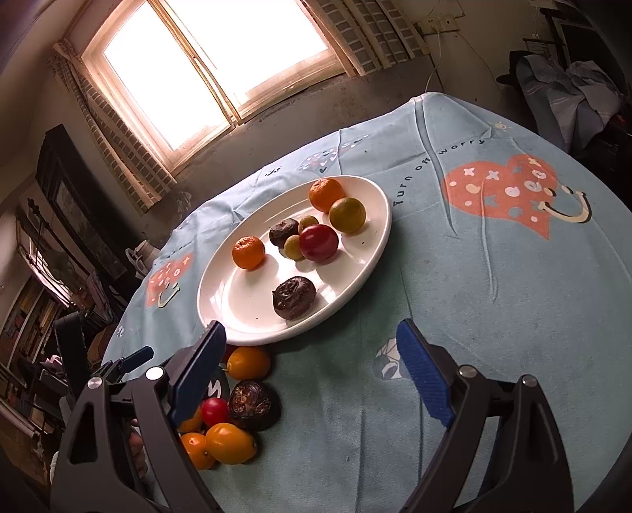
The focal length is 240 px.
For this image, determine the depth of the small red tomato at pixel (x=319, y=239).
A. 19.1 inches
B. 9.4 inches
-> B
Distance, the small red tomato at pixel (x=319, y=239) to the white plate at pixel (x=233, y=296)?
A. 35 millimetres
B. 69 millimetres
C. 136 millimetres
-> C
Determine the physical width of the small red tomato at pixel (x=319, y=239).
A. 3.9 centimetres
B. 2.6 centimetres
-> A
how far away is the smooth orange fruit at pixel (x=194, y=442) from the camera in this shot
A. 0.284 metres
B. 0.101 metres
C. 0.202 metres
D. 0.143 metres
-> D
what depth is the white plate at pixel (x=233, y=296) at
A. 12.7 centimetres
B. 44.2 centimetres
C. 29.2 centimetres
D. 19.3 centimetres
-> C
